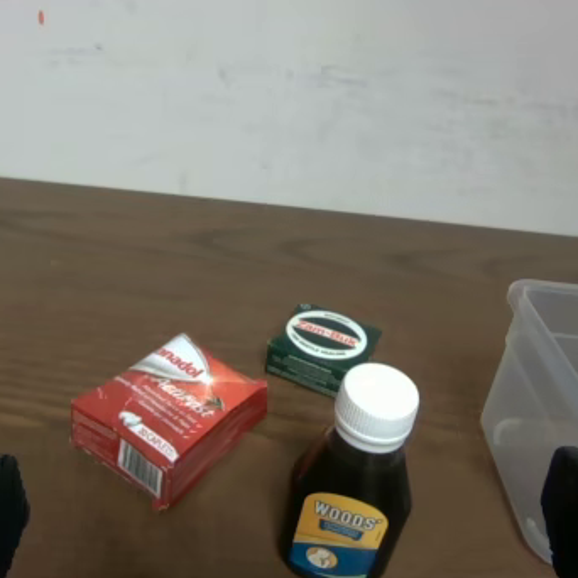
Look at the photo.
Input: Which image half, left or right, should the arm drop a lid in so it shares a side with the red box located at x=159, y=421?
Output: left
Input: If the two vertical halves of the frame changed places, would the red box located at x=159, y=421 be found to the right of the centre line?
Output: yes
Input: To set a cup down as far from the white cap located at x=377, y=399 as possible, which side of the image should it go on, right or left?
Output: left
